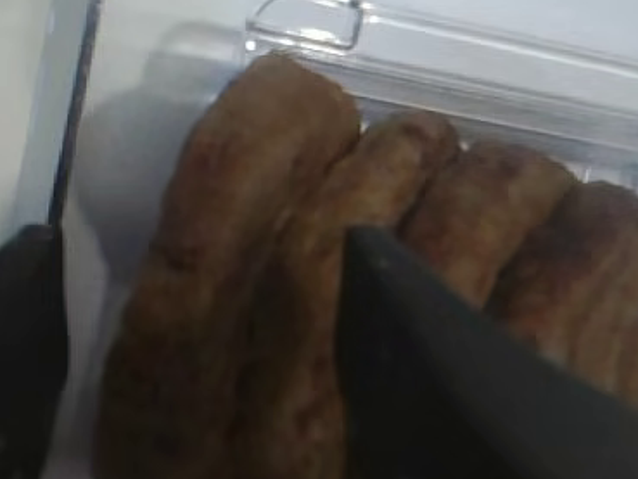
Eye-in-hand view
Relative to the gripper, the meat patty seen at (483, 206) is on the right.
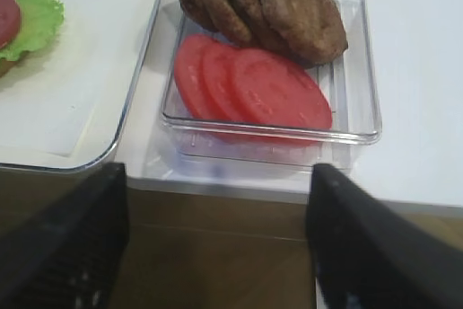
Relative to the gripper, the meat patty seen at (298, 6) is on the right.
